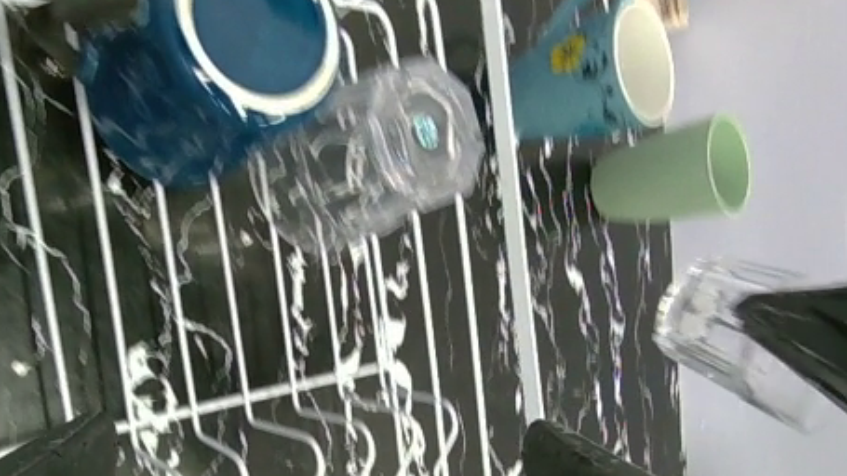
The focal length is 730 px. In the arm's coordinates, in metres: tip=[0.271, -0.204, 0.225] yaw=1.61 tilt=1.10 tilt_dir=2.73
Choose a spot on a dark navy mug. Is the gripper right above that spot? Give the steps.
Dark navy mug: at (224, 64)
Spot straight below the gripper: (4, 408)
Offset right in the picture ≈ 0.041 m
Offset up in the picture ≈ 0.127 m
Picture right, in the arm's axes = (cos(yaw), sin(yaw)) = (cos(1.61), sin(1.61)) = (-0.039, 0.999)
Picture up, in the arm's axes = (-sin(yaw), cos(yaw)) = (-0.999, -0.039)
Move = offset right × picture right + offset up × picture up = 0.041 × (-0.039, 0.999) + 0.127 × (-0.999, -0.039) = (-0.128, 0.036) m
New position = tip + move = (0.271, -0.204) + (-0.128, 0.036) = (0.143, -0.168) m
Length of the move = √((-0.128)² + 0.036²) = 0.133 m
Lined up (within 0.02 m)? 0.133 ≥ 0.02, so no
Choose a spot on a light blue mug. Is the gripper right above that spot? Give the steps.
Light blue mug: at (596, 73)
Spot straight below the gripper: (4, 408)
Offset right in the picture ≈ 0.321 m
Offset up in the picture ≈ 0.212 m
Picture right, in the arm's axes = (cos(yaw), sin(yaw)) = (cos(1.61), sin(1.61)) = (-0.039, 0.999)
Picture up, in the arm's axes = (-sin(yaw), cos(yaw)) = (-0.999, -0.039)
Move = offset right × picture right + offset up × picture up = 0.321 × (-0.039, 0.999) + 0.212 × (-0.999, -0.039) = (-0.224, 0.312) m
New position = tip + move = (0.271, -0.204) + (-0.224, 0.312) = (0.047, 0.108) m
Length of the move = √((-0.224)² + 0.312²) = 0.384 m
Lined up (within 0.02 m)? 0.384 ≥ 0.02, so no
